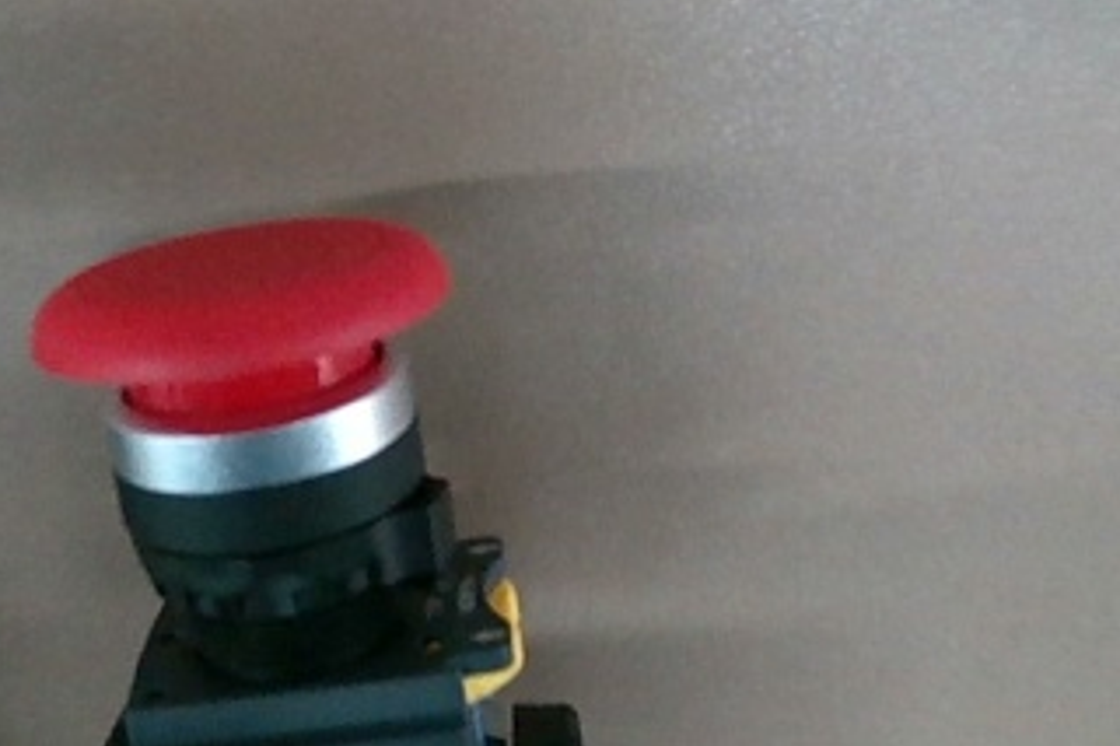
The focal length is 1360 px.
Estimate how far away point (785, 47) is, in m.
0.158
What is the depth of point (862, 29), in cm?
15.8
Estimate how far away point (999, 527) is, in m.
0.172
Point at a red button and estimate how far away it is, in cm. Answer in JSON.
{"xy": [243, 327], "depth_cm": 12.8}
